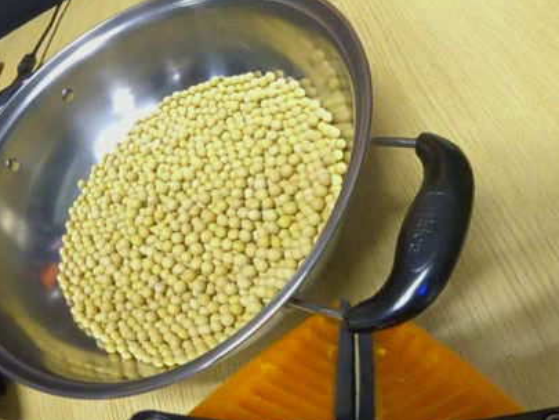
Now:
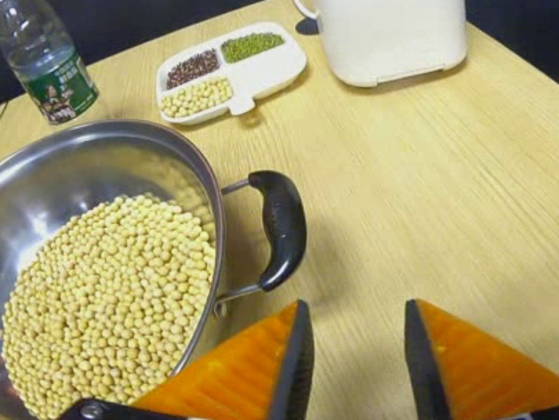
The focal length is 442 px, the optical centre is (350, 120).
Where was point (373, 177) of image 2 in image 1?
[467, 11]
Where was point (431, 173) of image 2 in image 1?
[521, 7]
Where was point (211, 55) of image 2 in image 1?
out of view
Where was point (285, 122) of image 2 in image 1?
out of view
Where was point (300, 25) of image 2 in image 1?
out of view
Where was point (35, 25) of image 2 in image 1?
out of view
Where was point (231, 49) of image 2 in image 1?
out of view
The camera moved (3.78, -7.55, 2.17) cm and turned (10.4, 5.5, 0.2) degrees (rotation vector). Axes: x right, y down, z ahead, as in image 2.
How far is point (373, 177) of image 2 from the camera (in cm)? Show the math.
Same point in image 1: (467, 11)
Lens distortion: too large to triangulate
Estimated depth ≈ 29.2 cm
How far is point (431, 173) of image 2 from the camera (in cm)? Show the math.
Same point in image 1: (521, 7)
Lens distortion: too large to triangulate
Estimated depth ≈ 28.4 cm
